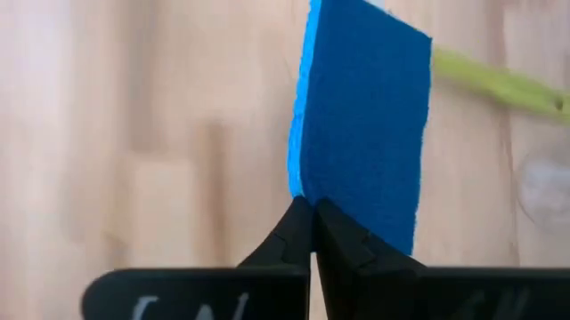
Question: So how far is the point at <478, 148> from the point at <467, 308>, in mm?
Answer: Looks like 217 mm.

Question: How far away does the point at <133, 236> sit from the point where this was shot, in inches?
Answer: 7.5 in, roughly.

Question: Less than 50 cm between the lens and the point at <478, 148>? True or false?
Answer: True.

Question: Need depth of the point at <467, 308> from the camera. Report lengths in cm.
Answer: About 3.5 cm.

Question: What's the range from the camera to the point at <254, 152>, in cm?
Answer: 20.0 cm or so.

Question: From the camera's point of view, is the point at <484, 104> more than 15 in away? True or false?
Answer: False.

